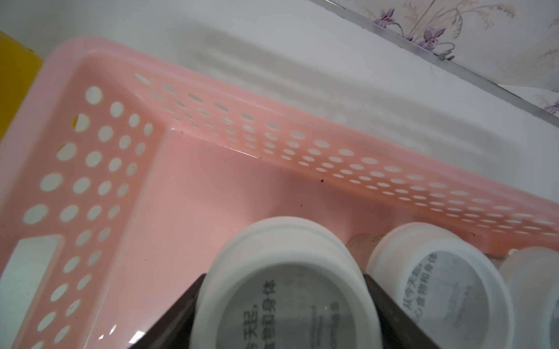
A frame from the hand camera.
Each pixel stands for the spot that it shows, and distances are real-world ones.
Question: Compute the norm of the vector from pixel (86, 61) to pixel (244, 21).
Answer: ~15 centimeters

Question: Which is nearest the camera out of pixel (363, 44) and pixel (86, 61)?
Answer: pixel (86, 61)

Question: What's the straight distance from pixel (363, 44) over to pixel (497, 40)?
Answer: ~15 centimeters

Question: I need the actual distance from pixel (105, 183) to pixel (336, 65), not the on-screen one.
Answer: ~22 centimeters

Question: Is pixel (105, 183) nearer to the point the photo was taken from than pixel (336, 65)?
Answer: yes

